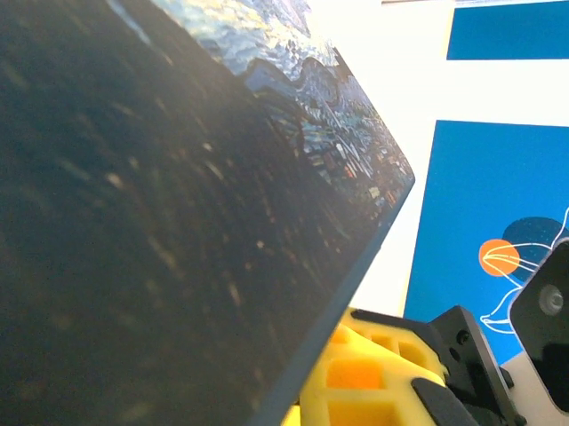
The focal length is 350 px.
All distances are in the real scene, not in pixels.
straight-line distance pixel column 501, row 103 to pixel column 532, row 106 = 1.8 in.
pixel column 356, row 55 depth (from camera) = 21.6 in.
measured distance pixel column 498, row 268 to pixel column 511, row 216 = 3.6 in.
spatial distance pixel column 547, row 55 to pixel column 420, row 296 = 18.2 in.
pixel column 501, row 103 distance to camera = 23.6 in.
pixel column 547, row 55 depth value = 22.8 in.
